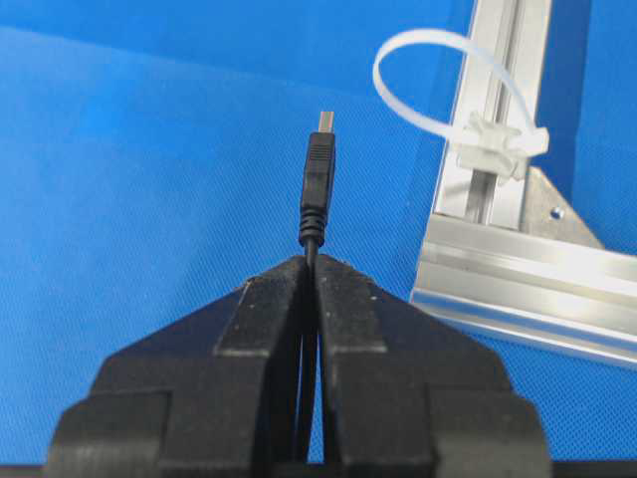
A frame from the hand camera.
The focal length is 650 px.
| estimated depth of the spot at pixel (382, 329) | 9 cm. |
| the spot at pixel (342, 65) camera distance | 28 cm. |
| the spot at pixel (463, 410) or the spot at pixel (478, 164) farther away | The spot at pixel (478, 164). |
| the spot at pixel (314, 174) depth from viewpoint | 17 cm. |
